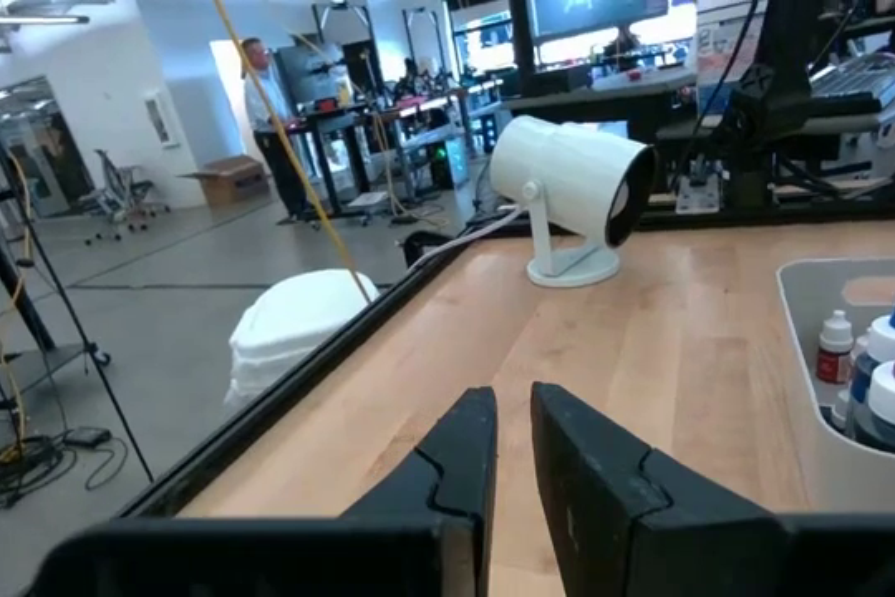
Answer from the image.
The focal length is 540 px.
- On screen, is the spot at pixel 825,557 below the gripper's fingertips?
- Yes.
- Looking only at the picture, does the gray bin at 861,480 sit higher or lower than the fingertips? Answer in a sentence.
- In the picture, the gray bin at 861,480 appears lower than the fingertips.
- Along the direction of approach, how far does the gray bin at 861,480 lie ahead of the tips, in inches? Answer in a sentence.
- Depth-wise, along the approach, the gray bin at 861,480 lies in front of the fingers by 3.0 in.
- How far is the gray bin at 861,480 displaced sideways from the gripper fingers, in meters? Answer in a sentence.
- The TCP must translate sideways to align with the gray bin at 861,480, by 0.146 m right.
